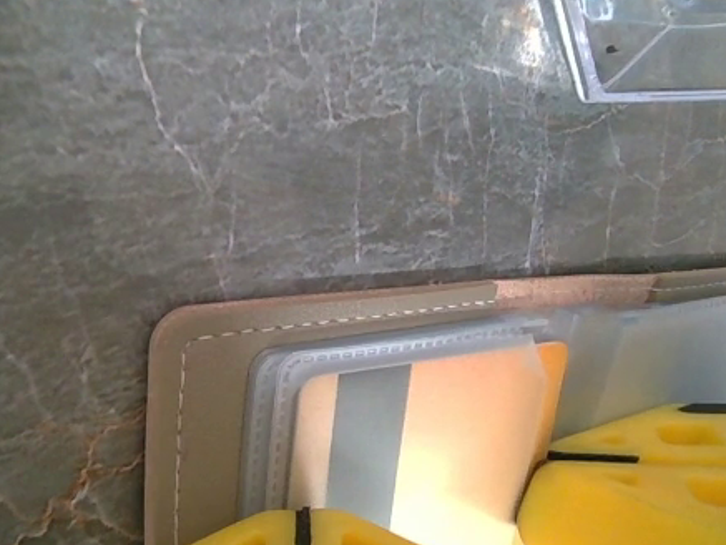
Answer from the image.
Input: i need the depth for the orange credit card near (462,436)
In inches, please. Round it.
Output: 4
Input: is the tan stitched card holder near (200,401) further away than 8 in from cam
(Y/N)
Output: N
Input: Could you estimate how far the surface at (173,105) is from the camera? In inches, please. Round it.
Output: 3
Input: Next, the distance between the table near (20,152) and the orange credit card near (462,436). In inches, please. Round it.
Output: 3
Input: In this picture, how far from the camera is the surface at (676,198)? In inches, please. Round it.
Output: 6
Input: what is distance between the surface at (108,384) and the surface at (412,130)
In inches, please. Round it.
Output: 2
